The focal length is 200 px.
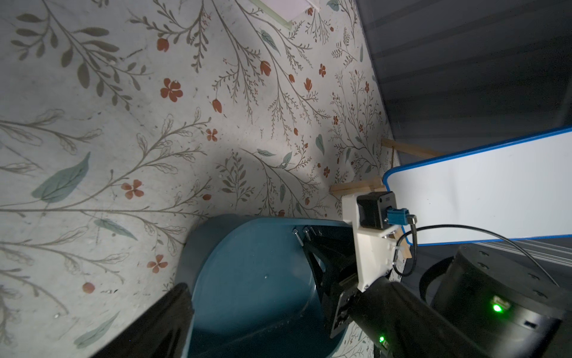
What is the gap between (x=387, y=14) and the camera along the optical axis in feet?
1.197

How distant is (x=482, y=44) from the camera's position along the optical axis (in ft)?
1.085

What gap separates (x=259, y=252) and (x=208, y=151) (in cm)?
12.7

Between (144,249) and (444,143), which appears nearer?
(144,249)

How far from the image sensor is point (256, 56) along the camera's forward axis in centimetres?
21.7

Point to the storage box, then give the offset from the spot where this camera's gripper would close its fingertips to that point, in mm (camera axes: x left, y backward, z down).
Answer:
(248, 279), offset (44, -140, 59)

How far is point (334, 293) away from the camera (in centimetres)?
19.9

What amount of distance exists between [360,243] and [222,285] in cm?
14.9

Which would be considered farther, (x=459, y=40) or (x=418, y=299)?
(x=459, y=40)

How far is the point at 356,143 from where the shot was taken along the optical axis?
1.274ft

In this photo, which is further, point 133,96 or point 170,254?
point 170,254

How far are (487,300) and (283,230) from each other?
0.633ft

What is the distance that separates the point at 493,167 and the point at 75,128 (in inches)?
15.68

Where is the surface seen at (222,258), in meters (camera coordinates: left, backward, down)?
(0.065, -0.210, 0.078)

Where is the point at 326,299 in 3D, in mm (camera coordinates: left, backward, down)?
(-45, -222, 125)

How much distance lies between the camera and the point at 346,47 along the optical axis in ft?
1.096

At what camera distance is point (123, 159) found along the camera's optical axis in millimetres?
148

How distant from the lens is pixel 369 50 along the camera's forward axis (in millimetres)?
425
